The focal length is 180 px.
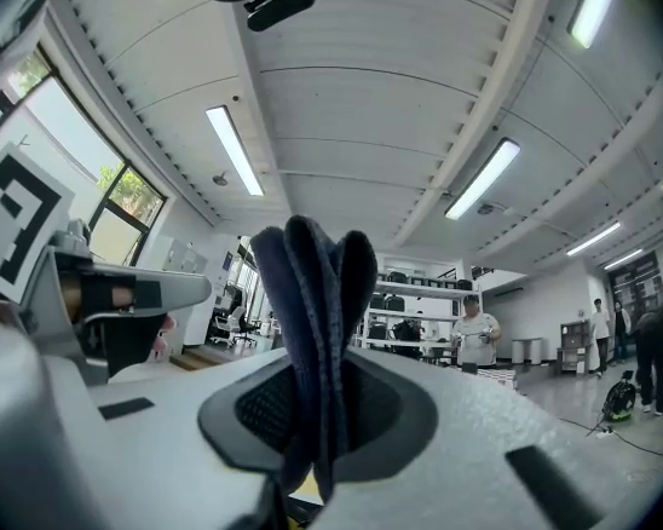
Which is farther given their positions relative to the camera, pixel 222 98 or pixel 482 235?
pixel 482 235

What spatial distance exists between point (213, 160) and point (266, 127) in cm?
117.7

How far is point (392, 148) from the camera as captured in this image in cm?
166.3

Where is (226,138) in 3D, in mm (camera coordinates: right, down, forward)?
(-970, -1185, 1323)

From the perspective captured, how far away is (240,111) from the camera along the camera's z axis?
136.4cm

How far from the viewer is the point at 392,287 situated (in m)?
2.728

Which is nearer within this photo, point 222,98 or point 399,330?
point 222,98

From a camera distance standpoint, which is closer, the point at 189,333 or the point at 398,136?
the point at 398,136

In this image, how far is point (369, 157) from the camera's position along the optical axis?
6.013 feet

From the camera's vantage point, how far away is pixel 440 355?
3440 mm

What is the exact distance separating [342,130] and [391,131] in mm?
478

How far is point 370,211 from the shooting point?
2.784 metres

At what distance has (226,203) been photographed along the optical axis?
302.7 centimetres

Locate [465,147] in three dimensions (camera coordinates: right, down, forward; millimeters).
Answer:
(1249, -1058, 1285)

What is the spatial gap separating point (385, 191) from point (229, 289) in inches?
175.99

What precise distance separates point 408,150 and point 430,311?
469.5 cm

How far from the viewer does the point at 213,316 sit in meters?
3.428

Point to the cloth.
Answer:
[312, 315]
